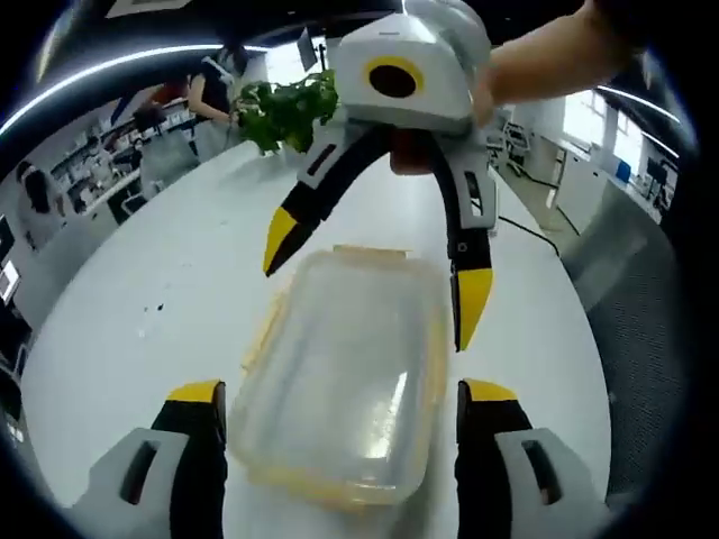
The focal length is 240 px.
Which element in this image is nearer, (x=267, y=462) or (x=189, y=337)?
(x=267, y=462)

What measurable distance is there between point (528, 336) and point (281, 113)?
646 millimetres

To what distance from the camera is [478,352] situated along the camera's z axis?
0.193 metres

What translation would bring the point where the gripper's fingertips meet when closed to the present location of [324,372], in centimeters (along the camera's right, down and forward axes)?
(-2.1, 3.6, 6.9)

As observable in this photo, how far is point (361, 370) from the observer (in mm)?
193

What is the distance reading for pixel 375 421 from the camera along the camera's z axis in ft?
0.519

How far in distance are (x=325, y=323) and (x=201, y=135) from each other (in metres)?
1.447

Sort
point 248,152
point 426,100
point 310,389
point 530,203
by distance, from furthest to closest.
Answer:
point 530,203
point 248,152
point 310,389
point 426,100

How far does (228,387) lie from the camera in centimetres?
18.1

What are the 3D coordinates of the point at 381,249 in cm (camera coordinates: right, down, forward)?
(3.9, -3.0, 31.1)

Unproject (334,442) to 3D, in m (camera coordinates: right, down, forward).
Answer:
(-0.013, 0.130, 0.147)

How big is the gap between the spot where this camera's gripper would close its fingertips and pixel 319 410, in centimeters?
7.9

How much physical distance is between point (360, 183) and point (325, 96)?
293 mm

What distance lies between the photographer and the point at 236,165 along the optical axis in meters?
0.715

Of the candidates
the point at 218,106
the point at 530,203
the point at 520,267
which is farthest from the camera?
the point at 530,203

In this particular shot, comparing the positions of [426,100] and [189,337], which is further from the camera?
[189,337]

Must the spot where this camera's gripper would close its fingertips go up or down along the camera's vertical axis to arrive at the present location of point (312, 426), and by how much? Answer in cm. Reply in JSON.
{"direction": "down", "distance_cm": 7.1}

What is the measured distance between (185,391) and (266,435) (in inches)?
4.31

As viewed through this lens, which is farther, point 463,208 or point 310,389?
point 310,389

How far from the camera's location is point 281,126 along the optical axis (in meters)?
0.508

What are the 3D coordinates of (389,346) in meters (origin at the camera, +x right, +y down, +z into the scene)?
(0.034, 0.068, 0.208)

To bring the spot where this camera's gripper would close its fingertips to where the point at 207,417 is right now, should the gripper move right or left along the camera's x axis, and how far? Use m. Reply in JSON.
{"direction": "left", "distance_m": 0.051}

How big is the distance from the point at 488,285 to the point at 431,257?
185mm

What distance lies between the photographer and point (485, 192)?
0.116 meters

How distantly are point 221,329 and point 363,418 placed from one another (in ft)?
0.573

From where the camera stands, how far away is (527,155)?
2433 mm

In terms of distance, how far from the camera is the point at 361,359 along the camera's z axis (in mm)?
200
